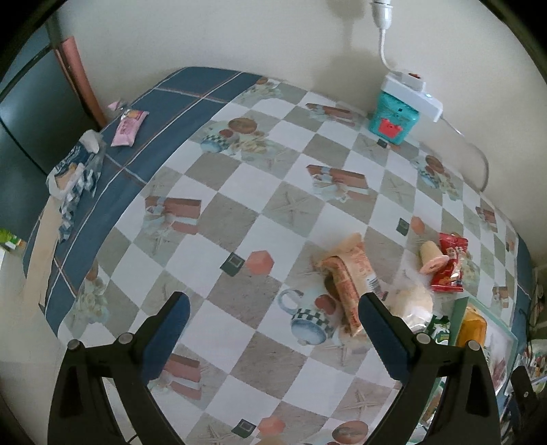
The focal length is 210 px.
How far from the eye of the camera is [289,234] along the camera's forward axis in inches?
10.08

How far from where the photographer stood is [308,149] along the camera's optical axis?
0.309m

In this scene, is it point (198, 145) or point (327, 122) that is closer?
point (198, 145)

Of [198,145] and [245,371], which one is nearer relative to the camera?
[245,371]

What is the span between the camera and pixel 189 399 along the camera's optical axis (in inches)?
6.83

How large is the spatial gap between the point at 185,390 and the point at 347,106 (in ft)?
1.824

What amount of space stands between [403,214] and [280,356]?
0.262 m

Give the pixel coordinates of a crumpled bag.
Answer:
[74,171]

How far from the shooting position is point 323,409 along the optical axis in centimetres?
17.7

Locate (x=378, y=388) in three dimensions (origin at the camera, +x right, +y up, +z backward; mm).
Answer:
(133, -191, -185)

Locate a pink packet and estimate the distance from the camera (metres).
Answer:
[130,125], 0.291 metres

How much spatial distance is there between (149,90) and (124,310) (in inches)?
21.18

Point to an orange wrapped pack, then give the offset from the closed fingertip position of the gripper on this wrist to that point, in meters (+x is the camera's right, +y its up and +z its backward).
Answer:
[345,288], offset (0.077, -0.020, -0.075)

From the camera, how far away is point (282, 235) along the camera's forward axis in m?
0.255

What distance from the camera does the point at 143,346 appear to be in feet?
0.198

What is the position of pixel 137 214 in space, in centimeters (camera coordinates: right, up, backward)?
(-19.3, 3.0, -25.7)

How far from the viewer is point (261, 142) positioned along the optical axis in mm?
310

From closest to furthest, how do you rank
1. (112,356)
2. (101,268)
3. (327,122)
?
1. (112,356)
2. (101,268)
3. (327,122)

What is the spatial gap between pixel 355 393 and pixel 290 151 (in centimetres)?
34.7

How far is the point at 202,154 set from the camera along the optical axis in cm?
29.7
